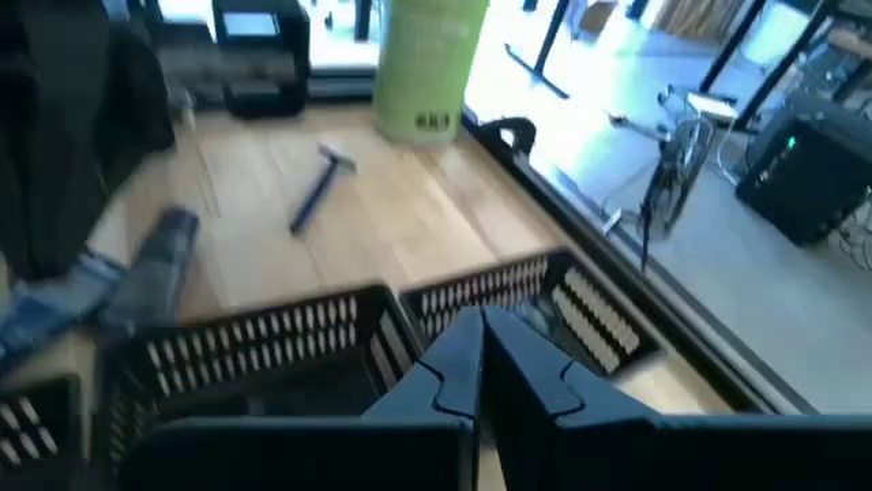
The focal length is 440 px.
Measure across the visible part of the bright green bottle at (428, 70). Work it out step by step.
Actual size ≈ 9.5 cm
Opposite edges: (379, 66), (468, 74)
Size in the image = sqrt((468 - 379)^2 + (74 - 66)^2) = 89 px
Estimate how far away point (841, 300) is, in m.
2.02
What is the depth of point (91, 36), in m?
0.13
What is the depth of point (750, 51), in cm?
391.7
